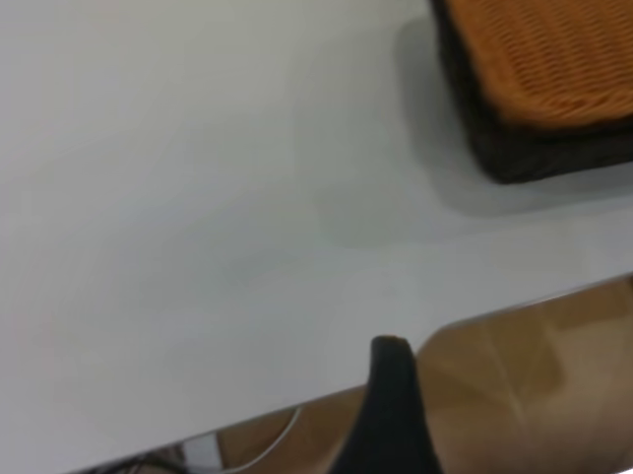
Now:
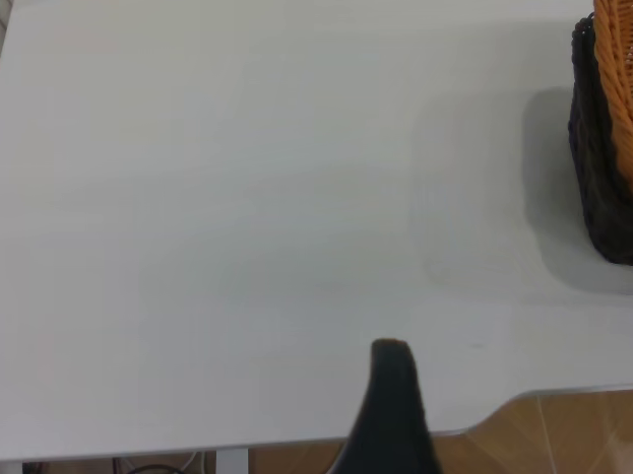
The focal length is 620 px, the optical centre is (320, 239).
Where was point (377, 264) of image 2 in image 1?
[281, 236]
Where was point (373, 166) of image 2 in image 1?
[256, 136]
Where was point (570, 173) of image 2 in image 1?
[448, 101]
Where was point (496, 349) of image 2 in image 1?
[410, 292]
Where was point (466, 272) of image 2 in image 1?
[369, 223]
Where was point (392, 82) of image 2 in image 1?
[256, 43]
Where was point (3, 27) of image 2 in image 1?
out of view
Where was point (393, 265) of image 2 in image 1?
[297, 233]
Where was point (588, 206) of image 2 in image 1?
[468, 135]
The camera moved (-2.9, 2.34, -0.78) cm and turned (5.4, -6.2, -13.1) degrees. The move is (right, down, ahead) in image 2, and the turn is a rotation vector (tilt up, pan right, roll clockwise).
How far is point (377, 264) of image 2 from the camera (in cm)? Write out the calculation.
Match in image 1: (281, 236)
Lens distortion: small
With the camera's turn undone = (281, 236) rotated by (-5.4, 6.2, 13.1) degrees = (343, 293)
Shift in x = 343 - 377 = -34 px
Pixels from centre = 343 - 320 = 23 px
Depth = (focal length * move right - pixels from centre * move ahead) / shift = (620 * (-2.9) - 23 * (-0.78)) / (-34) = (-1798 - (-17.94)) / (-34) = -1780.06 / (-34) = 52.4 cm
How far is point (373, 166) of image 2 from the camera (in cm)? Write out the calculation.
Match in image 1: (256, 136)
Lens distortion: small
With the camera's turn undone = (256, 136) rotated by (-5.4, 6.2, 13.1) degrees = (341, 191)
Shift in x = 341 - 373 = -32 px
Pixels from centre = 341 - 320 = 21 px
Depth = (focal length * move right - pixels from centre * move ahead) / shift = (620 * (-2.9) - 21 * (-0.78)) / (-32) = (-1798 - (-16.38)) / (-32) = -1781.62 / (-32) = 55.7 cm
